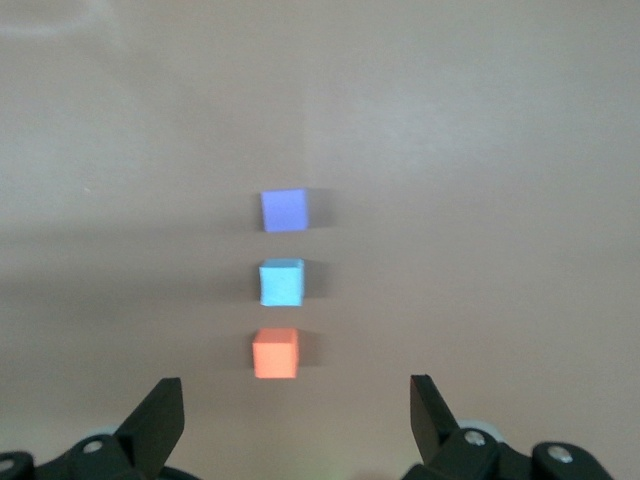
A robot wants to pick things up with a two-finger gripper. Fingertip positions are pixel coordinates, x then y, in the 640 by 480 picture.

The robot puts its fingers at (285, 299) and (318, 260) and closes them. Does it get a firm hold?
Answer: No

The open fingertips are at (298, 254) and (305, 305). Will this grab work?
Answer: Yes

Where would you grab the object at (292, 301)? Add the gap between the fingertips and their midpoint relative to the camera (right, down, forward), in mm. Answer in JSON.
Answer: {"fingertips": [[259, 280], [308, 280]], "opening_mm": 79, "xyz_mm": [-62, 63, 624]}

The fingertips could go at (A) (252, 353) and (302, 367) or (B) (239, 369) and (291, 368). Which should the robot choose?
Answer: A

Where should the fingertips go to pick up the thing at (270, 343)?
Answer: [[252, 352], [301, 351]]

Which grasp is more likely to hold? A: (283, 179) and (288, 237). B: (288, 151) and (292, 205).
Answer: A

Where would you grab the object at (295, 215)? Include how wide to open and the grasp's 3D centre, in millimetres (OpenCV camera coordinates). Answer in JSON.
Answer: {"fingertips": [[261, 210], [313, 207]], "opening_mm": 82, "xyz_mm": [-54, -50, 598]}

